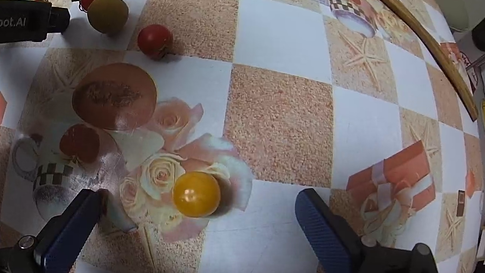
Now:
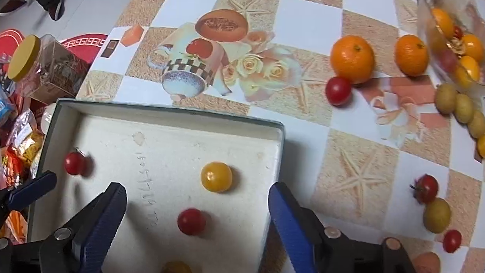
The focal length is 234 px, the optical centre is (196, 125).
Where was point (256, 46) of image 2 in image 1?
out of view
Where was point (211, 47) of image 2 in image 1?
out of view
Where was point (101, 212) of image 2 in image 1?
on the gripper
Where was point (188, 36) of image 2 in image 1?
out of view
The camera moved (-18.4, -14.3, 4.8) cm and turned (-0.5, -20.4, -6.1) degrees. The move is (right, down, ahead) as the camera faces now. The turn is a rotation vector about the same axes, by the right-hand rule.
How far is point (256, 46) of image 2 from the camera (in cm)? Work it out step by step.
Match in image 1: out of view, so can't triangulate
Depth ≈ 19.3 cm
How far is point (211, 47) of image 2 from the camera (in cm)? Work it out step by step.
Match in image 1: out of view, so can't triangulate
Depth ≈ 20.7 cm
